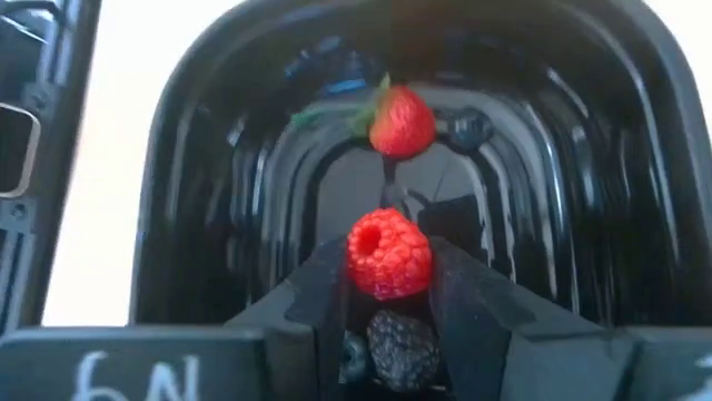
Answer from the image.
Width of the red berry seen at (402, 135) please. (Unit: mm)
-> 22 mm
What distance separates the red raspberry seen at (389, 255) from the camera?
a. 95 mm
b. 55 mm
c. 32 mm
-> a. 95 mm
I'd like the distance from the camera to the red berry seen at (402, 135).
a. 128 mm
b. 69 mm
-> a. 128 mm
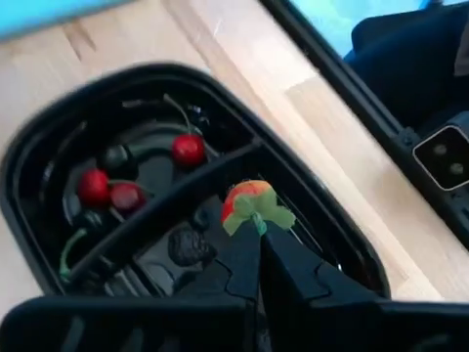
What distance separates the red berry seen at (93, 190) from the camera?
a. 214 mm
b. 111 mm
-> a. 214 mm
